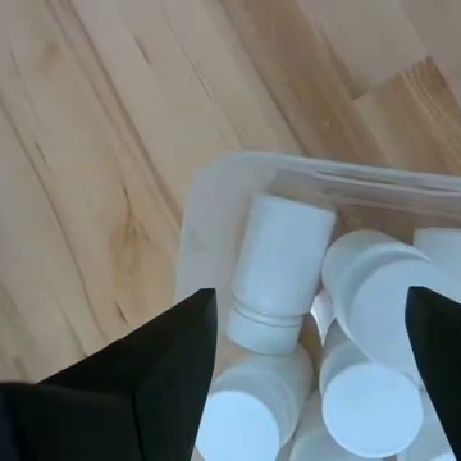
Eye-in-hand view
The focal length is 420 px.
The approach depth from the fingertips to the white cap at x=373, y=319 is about 1.8 centimetres.
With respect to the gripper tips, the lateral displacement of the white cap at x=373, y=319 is 2.0 centimetres right.
